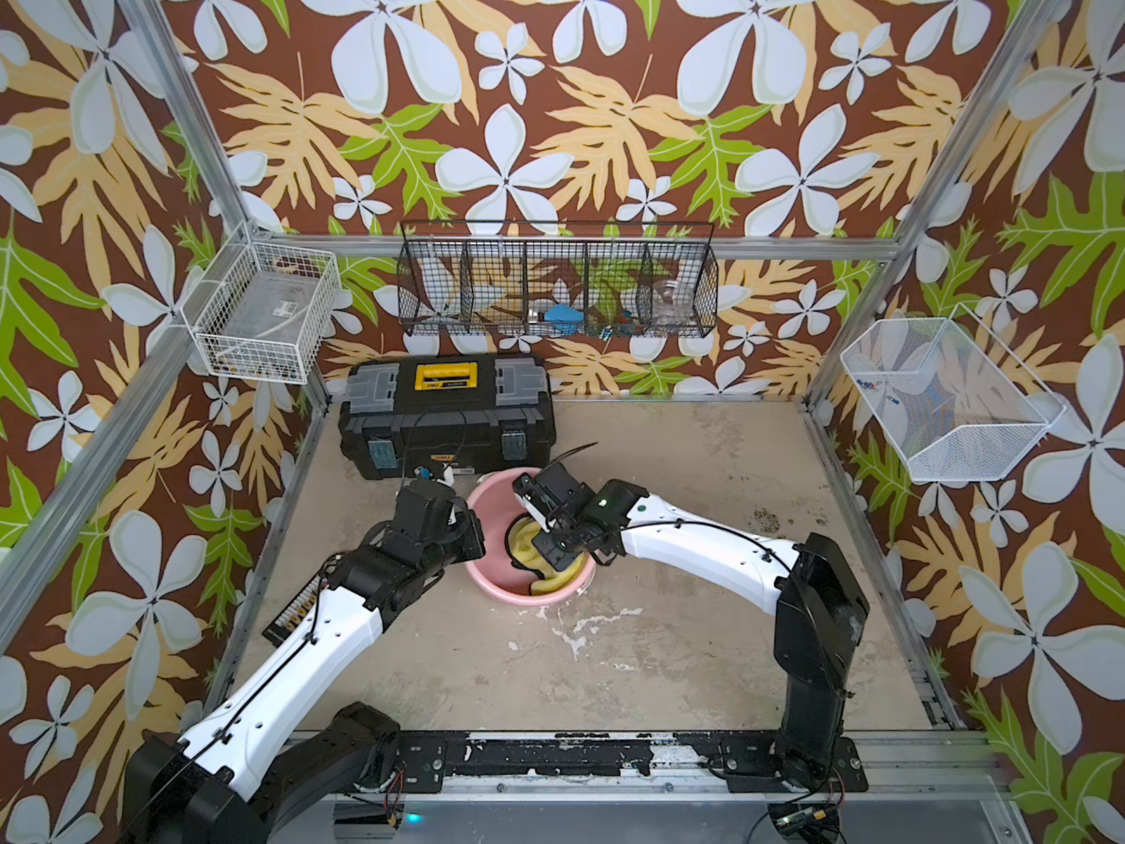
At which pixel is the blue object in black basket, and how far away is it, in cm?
(566, 318), 96.3 cm
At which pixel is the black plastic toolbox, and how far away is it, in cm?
(434, 413), 96.6 cm
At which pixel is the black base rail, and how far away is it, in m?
(410, 762), 0.756 m
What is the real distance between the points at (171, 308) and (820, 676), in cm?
95.7
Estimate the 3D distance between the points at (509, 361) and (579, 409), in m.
0.237
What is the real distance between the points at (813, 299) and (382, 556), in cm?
98.7
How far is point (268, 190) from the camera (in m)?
0.894
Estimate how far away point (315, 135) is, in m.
0.821
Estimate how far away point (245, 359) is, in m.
0.794
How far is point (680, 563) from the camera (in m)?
0.559
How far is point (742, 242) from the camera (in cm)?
95.8
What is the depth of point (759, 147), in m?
0.834
